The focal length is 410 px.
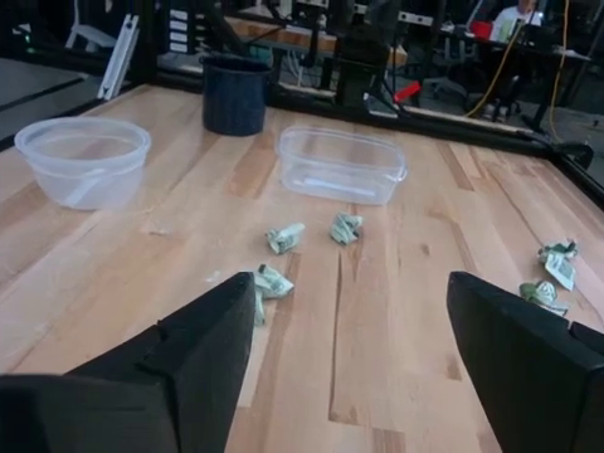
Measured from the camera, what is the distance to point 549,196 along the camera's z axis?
555mm

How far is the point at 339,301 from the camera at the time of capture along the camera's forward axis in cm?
31.7

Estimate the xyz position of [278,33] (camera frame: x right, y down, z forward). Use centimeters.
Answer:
(-8.7, -73.9, 157.1)

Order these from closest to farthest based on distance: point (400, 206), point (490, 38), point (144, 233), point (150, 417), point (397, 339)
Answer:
1. point (150, 417)
2. point (397, 339)
3. point (144, 233)
4. point (400, 206)
5. point (490, 38)

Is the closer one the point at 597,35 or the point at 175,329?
the point at 175,329

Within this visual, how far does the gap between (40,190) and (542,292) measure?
45.8cm

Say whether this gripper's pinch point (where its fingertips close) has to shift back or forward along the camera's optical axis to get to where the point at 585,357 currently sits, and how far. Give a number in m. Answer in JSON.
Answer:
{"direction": "back", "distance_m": 0.048}

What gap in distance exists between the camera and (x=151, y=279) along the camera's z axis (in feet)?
1.015

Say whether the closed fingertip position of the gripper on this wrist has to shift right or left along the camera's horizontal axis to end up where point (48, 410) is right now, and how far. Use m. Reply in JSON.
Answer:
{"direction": "left", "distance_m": 0.038}

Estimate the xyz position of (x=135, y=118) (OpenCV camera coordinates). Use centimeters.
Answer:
(-22.9, -14.8, 57.6)

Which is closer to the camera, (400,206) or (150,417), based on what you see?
(150,417)

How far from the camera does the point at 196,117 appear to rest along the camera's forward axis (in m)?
0.616

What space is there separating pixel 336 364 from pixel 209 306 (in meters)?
0.199

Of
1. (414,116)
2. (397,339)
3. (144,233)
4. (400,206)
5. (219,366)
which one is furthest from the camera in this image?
(414,116)

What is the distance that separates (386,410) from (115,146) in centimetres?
35.7

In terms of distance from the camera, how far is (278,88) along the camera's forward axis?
2.369ft

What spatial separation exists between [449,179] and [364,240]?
0.746 ft

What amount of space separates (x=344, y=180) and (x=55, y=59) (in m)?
0.605

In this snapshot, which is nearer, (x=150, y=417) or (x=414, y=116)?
(x=150, y=417)

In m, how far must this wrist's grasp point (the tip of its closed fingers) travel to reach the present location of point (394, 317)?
0.214

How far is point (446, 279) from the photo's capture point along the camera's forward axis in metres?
0.359

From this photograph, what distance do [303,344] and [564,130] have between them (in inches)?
166.40

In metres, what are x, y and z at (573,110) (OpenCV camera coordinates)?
(2.715, -1.164, 3.962)

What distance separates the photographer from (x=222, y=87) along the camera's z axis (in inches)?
21.17

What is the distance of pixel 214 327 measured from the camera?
0.251ft

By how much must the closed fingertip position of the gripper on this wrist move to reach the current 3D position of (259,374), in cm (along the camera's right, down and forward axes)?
(-4.1, 7.2, 14.3)

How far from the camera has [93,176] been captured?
1.149ft
